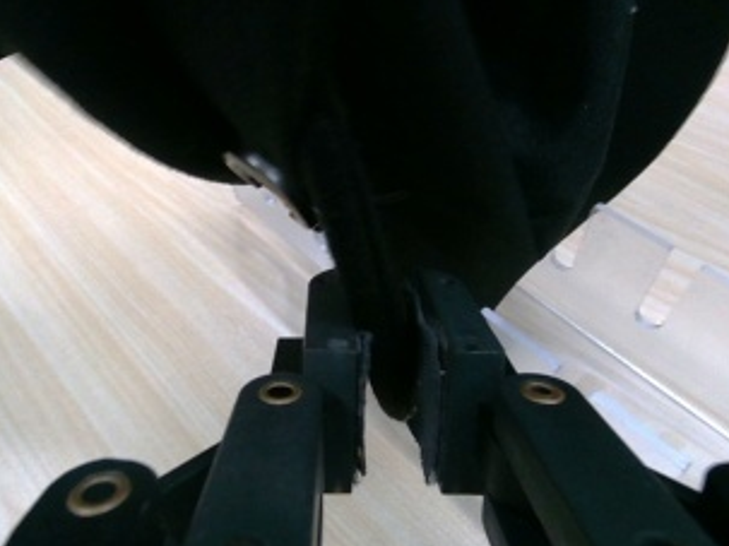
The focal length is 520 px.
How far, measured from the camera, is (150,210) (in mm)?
285

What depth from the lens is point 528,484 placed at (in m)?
0.06

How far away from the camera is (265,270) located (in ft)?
0.85

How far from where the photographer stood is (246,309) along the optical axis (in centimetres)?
24.6

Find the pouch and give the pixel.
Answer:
(369, 135)

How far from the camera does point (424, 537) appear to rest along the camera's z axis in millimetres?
188

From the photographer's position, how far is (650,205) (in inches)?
11.31

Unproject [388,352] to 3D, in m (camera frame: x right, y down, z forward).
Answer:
(0.004, 0.013, 0.088)

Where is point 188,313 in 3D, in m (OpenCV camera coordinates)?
(-0.084, 0.019, 0.244)

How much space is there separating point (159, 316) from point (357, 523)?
0.13m

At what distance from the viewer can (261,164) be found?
0.08 m

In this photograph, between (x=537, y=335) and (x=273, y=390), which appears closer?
(x=273, y=390)

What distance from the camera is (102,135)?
0.33m

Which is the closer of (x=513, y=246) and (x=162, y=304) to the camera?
(x=513, y=246)

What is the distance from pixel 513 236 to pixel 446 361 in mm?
43

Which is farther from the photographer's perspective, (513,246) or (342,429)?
(513,246)

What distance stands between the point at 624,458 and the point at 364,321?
0.133 feet

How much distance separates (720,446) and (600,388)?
1.82 inches
